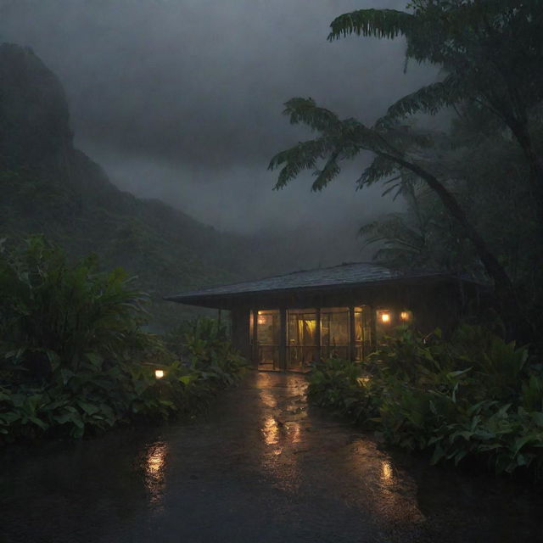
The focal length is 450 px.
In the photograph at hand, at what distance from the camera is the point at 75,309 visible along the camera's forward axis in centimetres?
630

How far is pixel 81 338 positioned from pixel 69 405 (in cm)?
93

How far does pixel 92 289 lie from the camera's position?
21.5 ft

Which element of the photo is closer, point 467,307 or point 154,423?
point 154,423

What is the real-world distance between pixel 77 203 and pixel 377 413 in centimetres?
3936

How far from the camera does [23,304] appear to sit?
239 inches

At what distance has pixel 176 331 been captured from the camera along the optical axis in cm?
1770

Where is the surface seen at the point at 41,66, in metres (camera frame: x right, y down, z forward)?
(-26.82, -23.86, 52.72)

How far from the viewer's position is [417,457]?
4910mm

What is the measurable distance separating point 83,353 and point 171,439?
1.80 meters

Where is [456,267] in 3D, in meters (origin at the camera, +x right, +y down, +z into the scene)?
(4.45, -0.09, 10.91)

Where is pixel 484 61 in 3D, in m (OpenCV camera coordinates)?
(4.24, -4.19, 9.03)

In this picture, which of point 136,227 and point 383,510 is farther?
point 136,227

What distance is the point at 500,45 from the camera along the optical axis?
9203 mm

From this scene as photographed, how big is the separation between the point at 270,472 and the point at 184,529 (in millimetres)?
1458

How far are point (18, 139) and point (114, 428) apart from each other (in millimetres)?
43160

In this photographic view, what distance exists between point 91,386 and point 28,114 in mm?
48978

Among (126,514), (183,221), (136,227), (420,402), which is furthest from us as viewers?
(183,221)

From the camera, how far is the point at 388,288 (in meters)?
13.9

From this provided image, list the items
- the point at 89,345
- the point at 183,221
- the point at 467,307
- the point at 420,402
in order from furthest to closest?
the point at 183,221
the point at 467,307
the point at 89,345
the point at 420,402

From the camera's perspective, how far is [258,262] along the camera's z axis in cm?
7256

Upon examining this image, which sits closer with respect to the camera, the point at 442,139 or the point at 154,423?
the point at 154,423

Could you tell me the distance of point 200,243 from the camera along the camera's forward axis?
64.9 m
